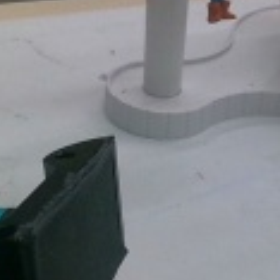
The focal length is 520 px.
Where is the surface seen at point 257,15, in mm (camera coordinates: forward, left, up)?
(382, -87, 93)

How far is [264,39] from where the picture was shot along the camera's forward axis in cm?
34.7

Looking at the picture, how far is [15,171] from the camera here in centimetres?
24.4

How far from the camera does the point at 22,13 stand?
1.268 ft

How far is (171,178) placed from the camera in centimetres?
24.2

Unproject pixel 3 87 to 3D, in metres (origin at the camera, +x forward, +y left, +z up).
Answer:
(0.303, 0.071, 0.028)

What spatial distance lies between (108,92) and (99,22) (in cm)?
11.7

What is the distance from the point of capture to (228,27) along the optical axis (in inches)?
14.05

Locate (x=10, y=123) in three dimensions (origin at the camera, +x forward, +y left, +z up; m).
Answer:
(0.275, 0.061, 0.008)

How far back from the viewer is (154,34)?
0.857 ft

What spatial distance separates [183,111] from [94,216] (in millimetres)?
175

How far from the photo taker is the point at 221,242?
20.9 centimetres

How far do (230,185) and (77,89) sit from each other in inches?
4.35

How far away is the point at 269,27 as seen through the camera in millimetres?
363

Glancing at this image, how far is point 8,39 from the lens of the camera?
0.351m
